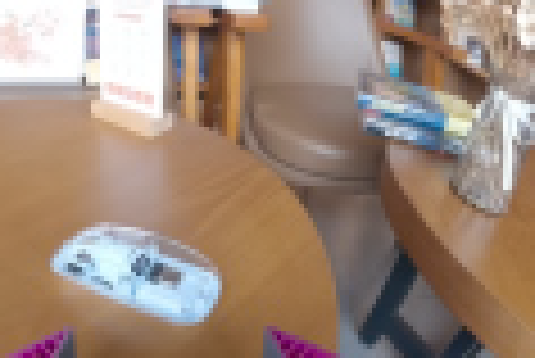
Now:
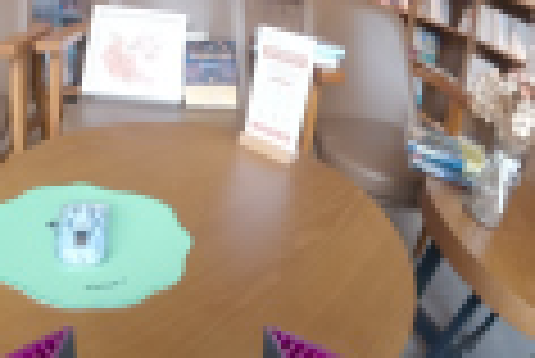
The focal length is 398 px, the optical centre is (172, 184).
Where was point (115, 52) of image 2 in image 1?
[9, 32]
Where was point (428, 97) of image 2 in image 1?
[407, 65]
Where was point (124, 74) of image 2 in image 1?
[19, 56]
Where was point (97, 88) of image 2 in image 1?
out of view
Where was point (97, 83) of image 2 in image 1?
out of view
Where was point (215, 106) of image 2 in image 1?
hidden
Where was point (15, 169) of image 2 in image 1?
out of view
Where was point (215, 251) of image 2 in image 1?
out of view
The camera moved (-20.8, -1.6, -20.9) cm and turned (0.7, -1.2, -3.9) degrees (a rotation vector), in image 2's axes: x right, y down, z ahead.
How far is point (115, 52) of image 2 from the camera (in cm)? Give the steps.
In image 1: (9, 32)
Lens distortion: too large to triangulate
Depth ≈ 113.9 cm
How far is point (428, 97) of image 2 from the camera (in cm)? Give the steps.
In image 1: (407, 65)
Lens distortion: too large to triangulate
Depth ≈ 265.2 cm
